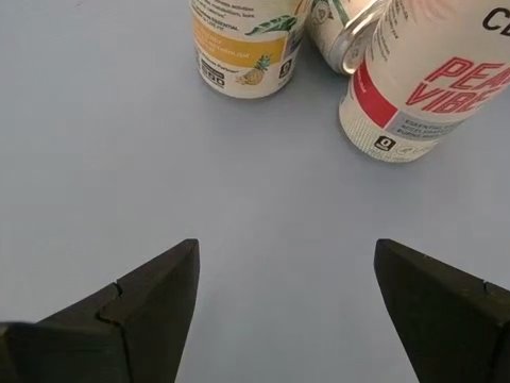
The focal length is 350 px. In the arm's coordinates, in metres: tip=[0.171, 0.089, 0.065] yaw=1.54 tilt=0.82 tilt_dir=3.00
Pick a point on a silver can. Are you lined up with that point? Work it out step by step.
Silver can: at (343, 19)
Going straight down, the gripper lands at: (262, 293)
Offset right in the picture ≈ 0.032 m
Offset up in the picture ≈ 0.118 m
Picture right, in the arm's axes = (cos(yaw), sin(yaw)) = (cos(1.54), sin(1.54)) = (0.031, 1.000)
Picture up, in the arm's axes = (-sin(yaw), cos(yaw)) = (-1.000, 0.031)
Move = offset right × picture right + offset up × picture up = 0.032 × (0.031, 1.000) + 0.118 × (-1.000, 0.031) = (-0.117, 0.036) m
New position = tip + move = (0.171, 0.089) + (-0.117, 0.036) = (0.054, 0.125) m
Length of the move = √((-0.117)² + 0.036²) = 0.122 m
Lined up (within 0.02 m)? 0.122 ≥ 0.02, so no
